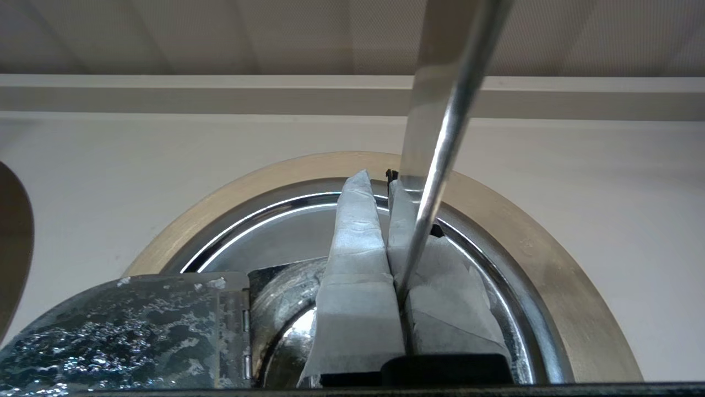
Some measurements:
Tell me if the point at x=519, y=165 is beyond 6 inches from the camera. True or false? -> True
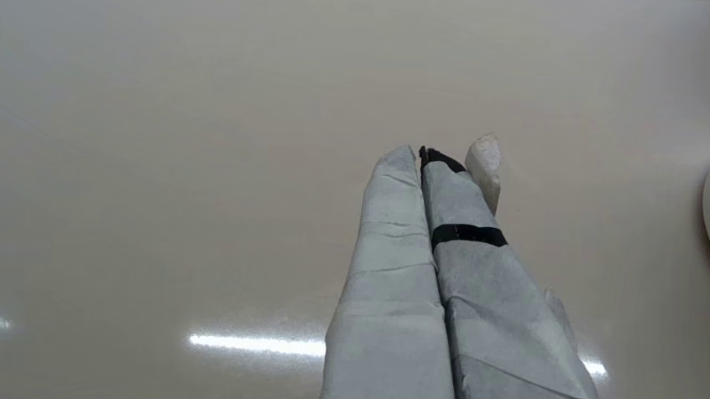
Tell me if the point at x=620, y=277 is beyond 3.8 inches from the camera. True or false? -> True
